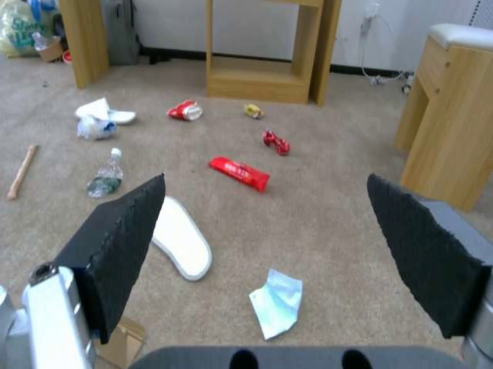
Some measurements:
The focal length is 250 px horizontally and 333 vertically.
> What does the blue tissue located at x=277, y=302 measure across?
10.6 cm or so.
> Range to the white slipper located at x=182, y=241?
Approximately 62.1 cm.
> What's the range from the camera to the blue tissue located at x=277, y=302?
The depth is 52.8 cm.
